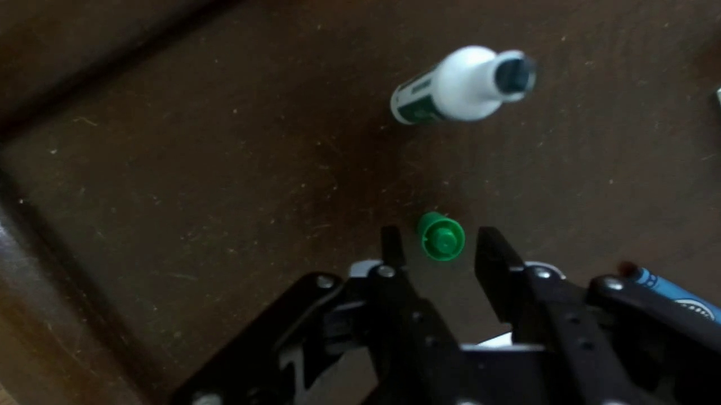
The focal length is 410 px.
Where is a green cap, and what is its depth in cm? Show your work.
Location: (441, 232)
Edges: (430, 257), (448, 218)
Size in the image = √((448 - 430)² + (257 - 218)²) = 43 px
True size ≈ 1.8 cm
Depth = focal length × true size / size in the image = 410 × 1.8 / 43 = 17.2 cm
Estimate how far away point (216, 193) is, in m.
0.190
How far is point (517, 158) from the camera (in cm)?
19.4
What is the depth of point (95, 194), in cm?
18.7
